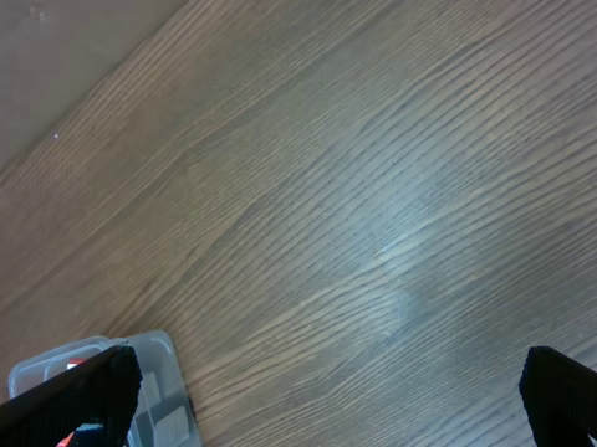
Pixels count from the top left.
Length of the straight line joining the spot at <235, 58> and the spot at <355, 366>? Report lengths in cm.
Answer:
36.0 cm
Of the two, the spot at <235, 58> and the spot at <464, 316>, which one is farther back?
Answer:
the spot at <235, 58>
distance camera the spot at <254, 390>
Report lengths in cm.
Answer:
44.0 cm
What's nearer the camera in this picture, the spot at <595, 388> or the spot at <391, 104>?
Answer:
the spot at <595, 388>
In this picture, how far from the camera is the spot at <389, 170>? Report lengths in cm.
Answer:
39.7 cm
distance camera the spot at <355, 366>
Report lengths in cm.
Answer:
40.3 cm
